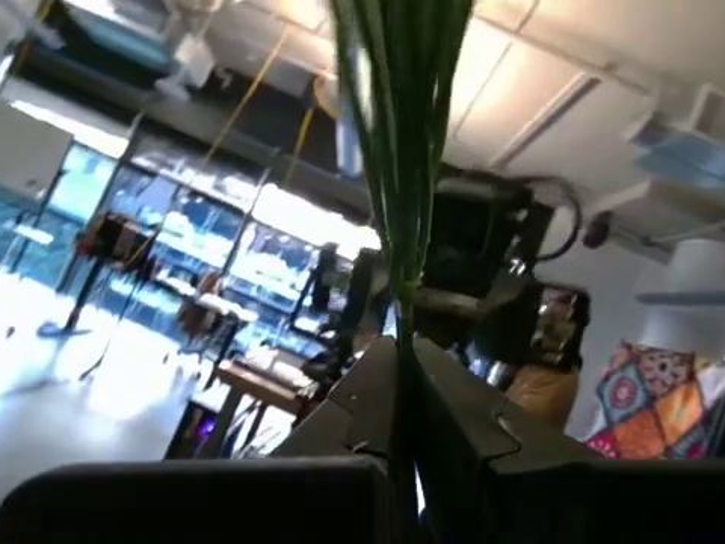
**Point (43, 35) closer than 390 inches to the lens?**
Yes.

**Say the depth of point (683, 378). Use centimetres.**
284.5 centimetres.

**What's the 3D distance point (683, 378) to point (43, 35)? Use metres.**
5.691 metres.

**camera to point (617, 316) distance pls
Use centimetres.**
459.5 centimetres.

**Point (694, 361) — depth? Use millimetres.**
2824 millimetres.

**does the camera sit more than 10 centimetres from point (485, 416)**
No.

